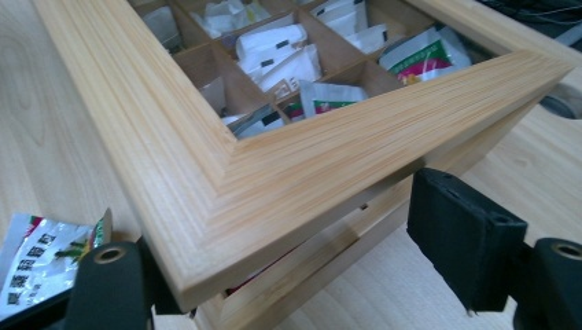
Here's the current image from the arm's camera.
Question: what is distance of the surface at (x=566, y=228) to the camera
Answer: roughly 0.204 m

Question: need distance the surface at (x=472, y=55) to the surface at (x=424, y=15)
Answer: roughly 0.045 m

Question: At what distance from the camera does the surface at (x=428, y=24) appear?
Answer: roughly 0.209 m

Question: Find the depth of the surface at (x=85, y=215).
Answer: roughly 0.204 m

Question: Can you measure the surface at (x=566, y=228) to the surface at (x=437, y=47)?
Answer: roughly 0.153 m

